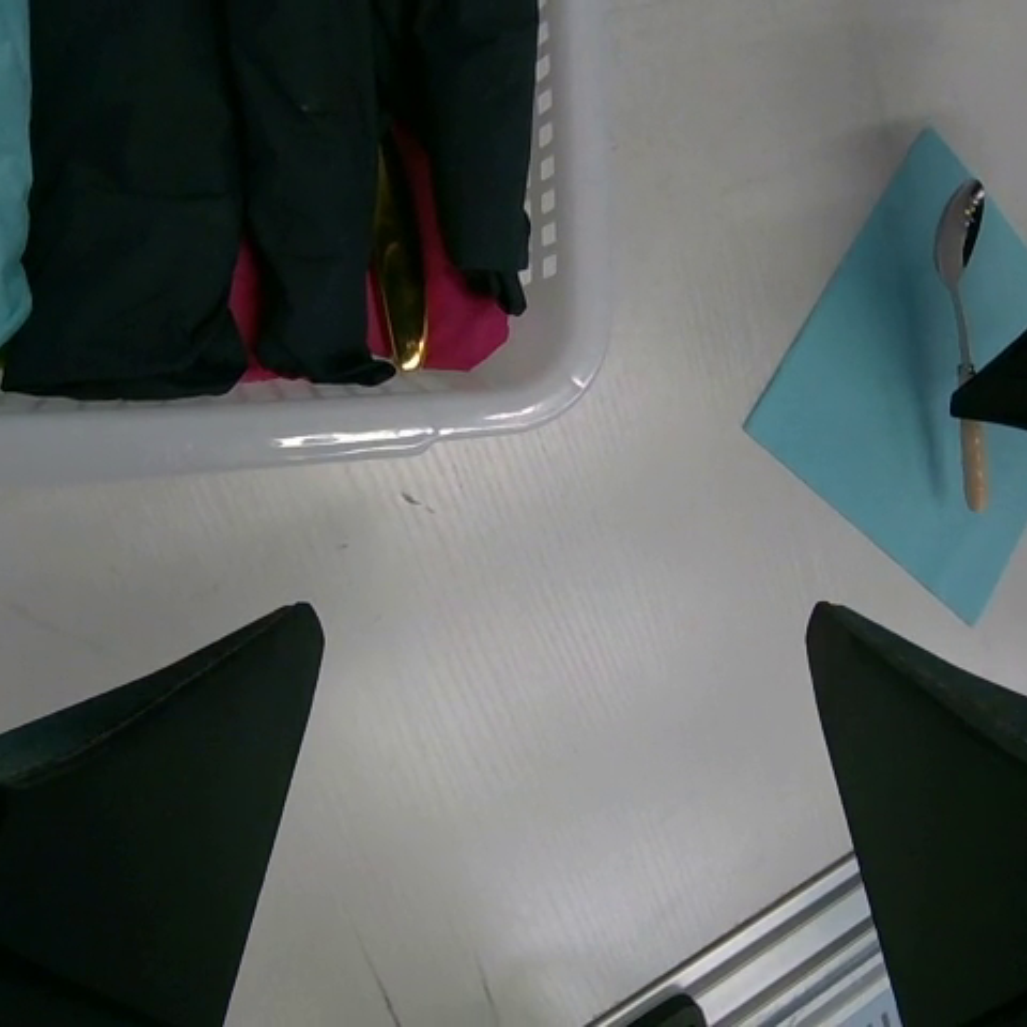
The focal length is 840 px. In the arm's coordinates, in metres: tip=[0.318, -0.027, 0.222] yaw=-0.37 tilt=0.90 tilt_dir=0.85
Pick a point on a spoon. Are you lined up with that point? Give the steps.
Spoon: pixel (961, 266)
Spot straight below the gripper: (363, 543)
Error right in the image: about 0.309 m
Error up in the image: about 0.136 m
Image right, in the arm's axes = (cos(yaw), sin(yaw)) = (cos(-0.37), sin(-0.37)) = (0.932, -0.362)
Image up, in the arm's axes = (-sin(yaw), cos(yaw)) = (0.362, 0.932)
Move = error right * image right + error up * image up = 0.309 * (0.932, -0.362) + 0.136 * (0.362, 0.932) = (0.337, 0.015) m
New position = tip + move = (0.318, -0.027) + (0.337, 0.015) = (0.655, -0.012) m
Distance to move = sqrt(0.337^2 + 0.015^2) = 0.337 m
Lined up (within 0.02 m)? 0.337 >= 0.02, so no
